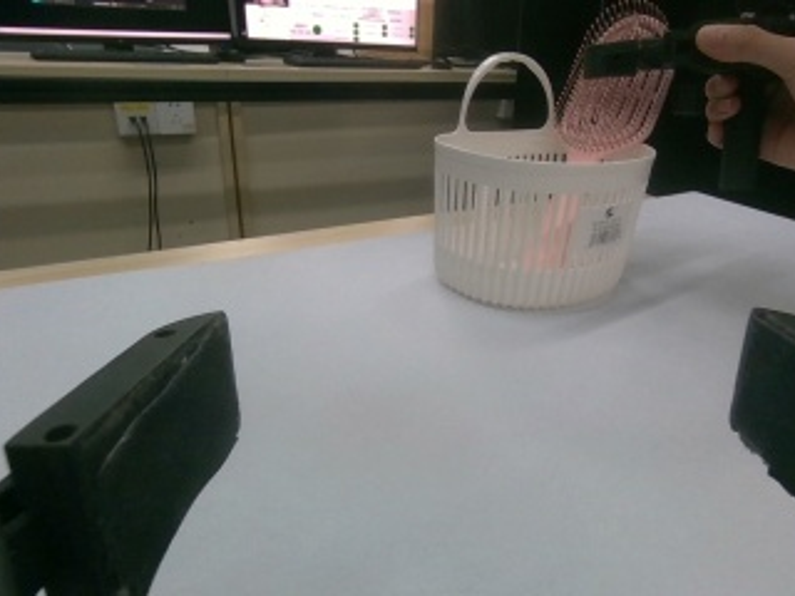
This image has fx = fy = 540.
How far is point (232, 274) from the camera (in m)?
0.386
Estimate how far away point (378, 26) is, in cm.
177.1
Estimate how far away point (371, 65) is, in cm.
158.8
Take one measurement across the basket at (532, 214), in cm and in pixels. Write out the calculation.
Real size ≈ 14.1 cm
Edges: (435, 159), (638, 217)
Size in the image = √((638 − 435)² + (217 − 159)²) = 211 px
